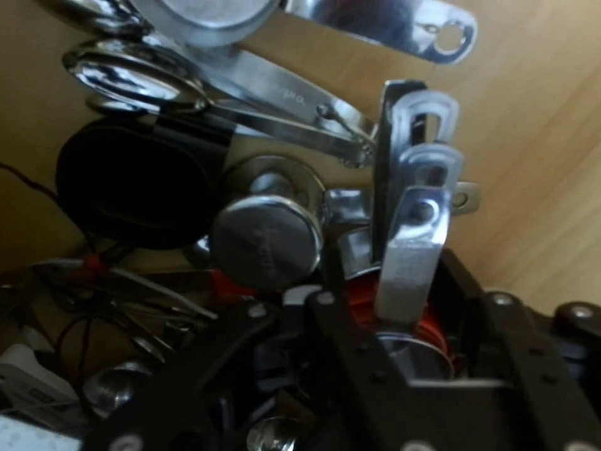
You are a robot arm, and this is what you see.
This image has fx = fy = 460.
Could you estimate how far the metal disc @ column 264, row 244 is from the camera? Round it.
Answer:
0.18 m
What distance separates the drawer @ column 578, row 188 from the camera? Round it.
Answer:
0.21 m
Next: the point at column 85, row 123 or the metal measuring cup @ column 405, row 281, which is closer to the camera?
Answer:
The metal measuring cup @ column 405, row 281
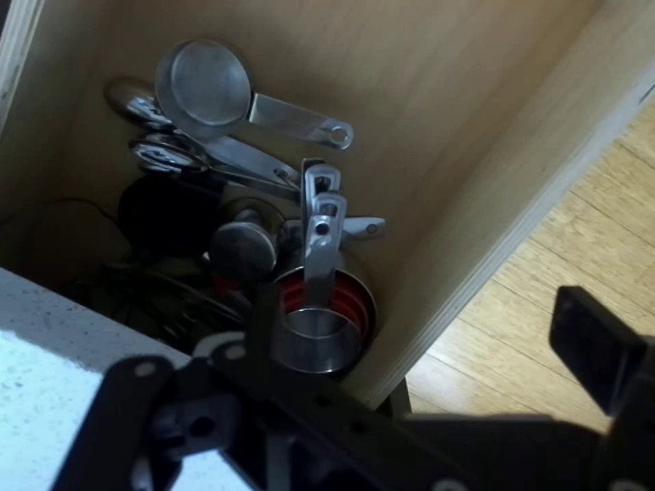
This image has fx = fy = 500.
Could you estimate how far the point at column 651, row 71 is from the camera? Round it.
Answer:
0.23 m
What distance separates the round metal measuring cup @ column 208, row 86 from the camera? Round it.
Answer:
0.29 m
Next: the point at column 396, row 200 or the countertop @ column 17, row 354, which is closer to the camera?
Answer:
The countertop @ column 17, row 354
